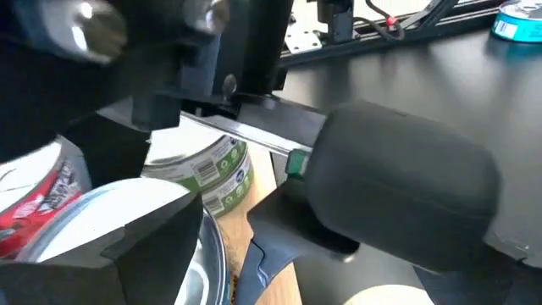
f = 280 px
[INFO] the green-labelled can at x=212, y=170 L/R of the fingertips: Left
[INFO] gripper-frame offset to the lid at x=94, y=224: 0.093m to the left, 0.018m down, 0.011m forward
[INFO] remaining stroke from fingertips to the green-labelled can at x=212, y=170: 0.072m
